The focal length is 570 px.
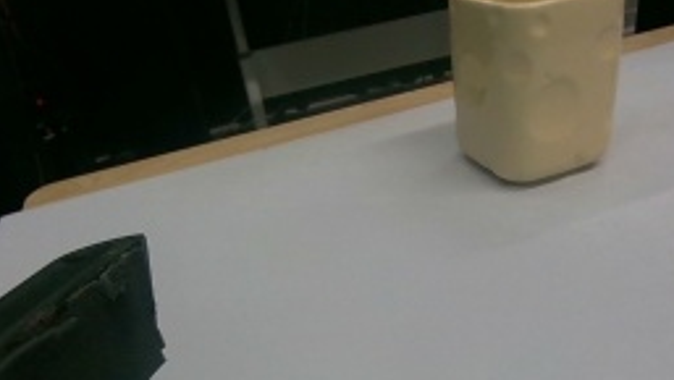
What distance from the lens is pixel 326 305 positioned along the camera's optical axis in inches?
11.16

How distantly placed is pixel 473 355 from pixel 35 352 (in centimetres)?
20.2

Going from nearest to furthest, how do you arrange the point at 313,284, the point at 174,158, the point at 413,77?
the point at 313,284, the point at 174,158, the point at 413,77

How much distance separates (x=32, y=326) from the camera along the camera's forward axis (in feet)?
0.221

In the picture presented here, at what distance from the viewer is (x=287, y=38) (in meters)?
1.814

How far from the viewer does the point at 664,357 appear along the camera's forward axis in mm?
217

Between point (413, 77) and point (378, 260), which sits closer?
point (378, 260)

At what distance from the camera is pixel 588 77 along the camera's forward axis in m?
0.326

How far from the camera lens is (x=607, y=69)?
0.328m

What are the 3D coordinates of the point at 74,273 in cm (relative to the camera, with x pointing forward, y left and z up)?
(8.0, 3.5, -1.2)

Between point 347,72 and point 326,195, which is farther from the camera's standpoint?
point 347,72

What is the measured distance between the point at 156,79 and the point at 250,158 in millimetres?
1379

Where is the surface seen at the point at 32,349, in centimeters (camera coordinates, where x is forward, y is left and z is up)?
(6.6, 3.4, -1.8)

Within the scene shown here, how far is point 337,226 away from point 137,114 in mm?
1578

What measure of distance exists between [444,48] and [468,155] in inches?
64.40

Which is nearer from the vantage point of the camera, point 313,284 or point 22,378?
point 22,378

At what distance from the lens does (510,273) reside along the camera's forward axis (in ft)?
0.920

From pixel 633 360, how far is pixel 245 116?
1702 mm

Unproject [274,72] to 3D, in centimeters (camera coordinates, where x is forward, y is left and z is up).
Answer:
(181.1, 18.8, 36.0)

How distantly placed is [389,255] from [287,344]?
8.0 cm

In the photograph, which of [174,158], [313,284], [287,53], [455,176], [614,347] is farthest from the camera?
[287,53]

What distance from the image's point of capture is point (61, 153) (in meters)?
1.710

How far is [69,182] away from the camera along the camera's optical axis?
52.5 centimetres
